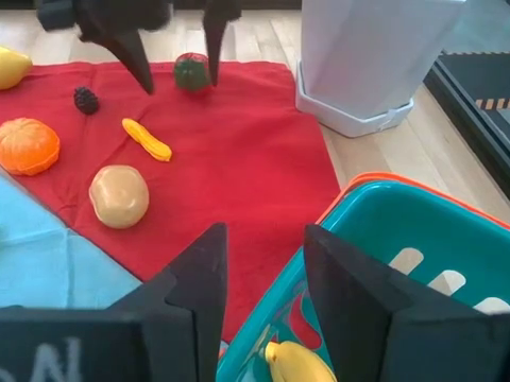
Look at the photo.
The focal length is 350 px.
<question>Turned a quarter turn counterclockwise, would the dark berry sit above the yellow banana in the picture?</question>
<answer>no</answer>
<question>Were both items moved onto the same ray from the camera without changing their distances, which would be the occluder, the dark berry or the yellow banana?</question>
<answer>the yellow banana</answer>
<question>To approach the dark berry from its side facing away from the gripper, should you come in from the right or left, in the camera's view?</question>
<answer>left</answer>
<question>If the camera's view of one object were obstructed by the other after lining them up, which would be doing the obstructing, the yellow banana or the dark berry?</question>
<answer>the yellow banana</answer>
